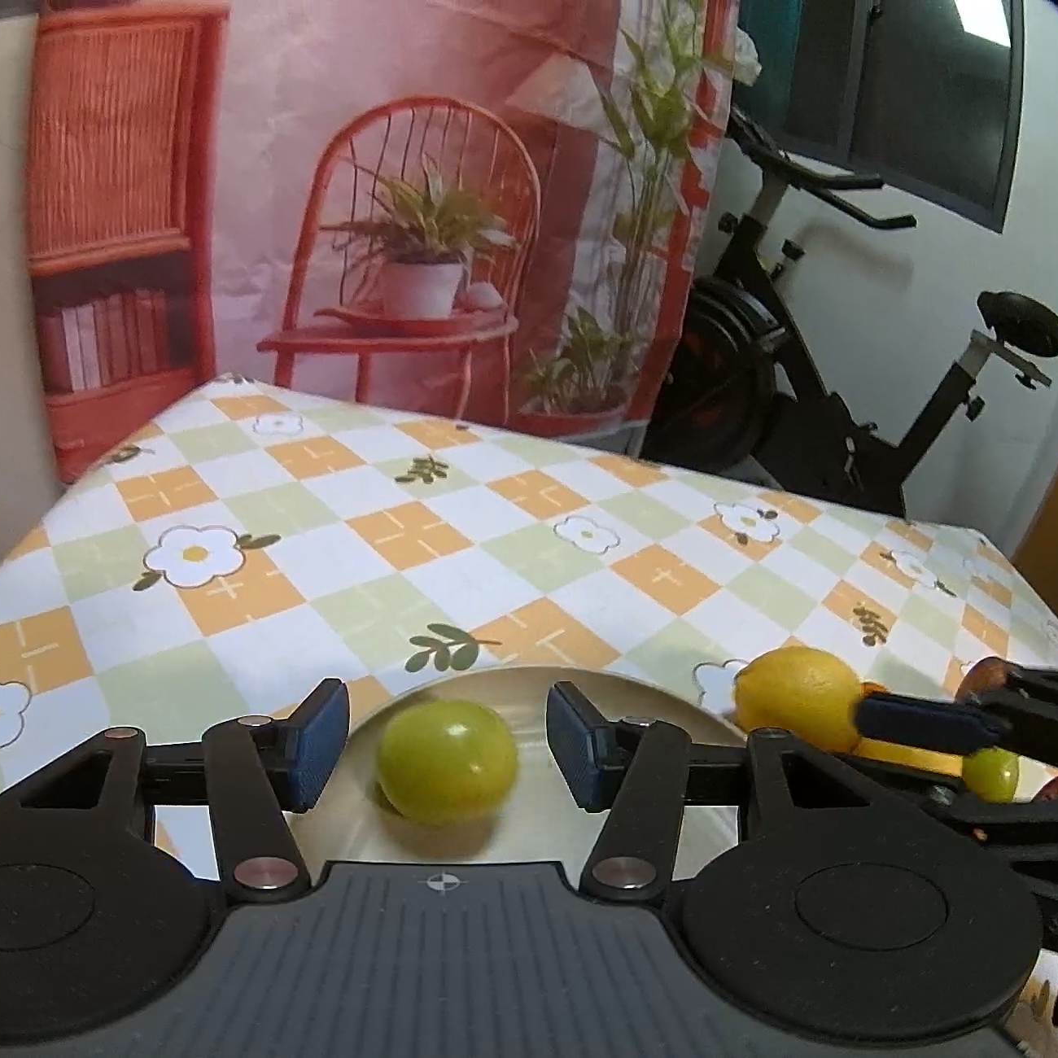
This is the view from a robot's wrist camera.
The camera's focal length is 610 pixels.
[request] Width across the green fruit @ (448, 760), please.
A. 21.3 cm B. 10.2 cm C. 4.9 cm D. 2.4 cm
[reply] C. 4.9 cm
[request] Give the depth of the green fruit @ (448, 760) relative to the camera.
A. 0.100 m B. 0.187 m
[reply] B. 0.187 m
